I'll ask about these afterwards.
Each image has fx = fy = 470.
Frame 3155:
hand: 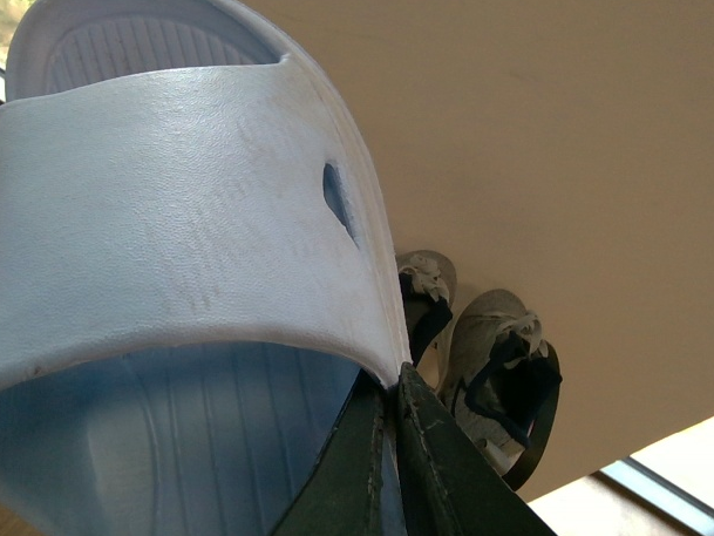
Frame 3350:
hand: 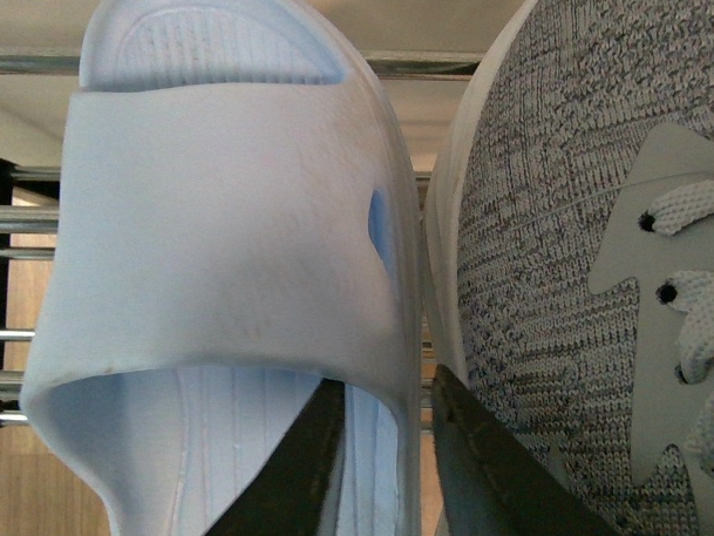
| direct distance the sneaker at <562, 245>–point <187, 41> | 10.0 centimetres |
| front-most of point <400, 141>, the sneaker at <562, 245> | the sneaker at <562, 245> |
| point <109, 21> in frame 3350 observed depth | 11.3 centimetres |
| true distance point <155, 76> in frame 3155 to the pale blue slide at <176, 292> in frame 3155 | 4.8 centimetres |
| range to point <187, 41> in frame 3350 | 11.4 centimetres |
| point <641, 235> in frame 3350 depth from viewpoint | 8.9 centimetres |
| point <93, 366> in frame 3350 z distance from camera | 8.4 centimetres |
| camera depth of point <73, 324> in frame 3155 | 6.8 centimetres |
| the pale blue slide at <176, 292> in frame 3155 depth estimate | 7.1 centimetres |
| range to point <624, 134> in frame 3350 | 9.8 centimetres |
